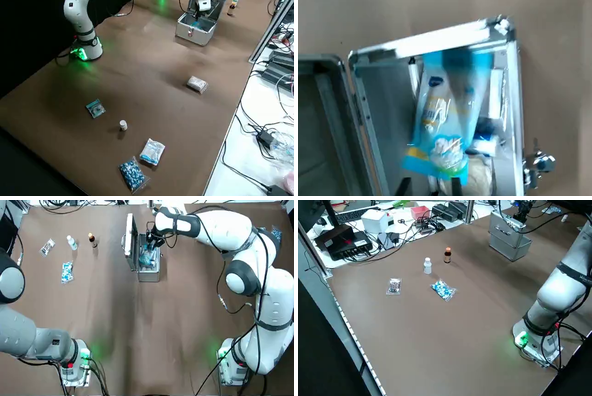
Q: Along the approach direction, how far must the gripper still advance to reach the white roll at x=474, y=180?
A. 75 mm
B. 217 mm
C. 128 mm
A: C
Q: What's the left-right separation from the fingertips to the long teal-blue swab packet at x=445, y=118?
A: 11 mm right
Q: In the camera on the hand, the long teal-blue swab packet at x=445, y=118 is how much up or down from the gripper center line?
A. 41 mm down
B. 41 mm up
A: B
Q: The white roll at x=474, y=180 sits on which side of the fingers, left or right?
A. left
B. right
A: B
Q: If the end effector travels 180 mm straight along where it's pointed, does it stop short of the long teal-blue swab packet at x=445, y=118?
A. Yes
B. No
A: B
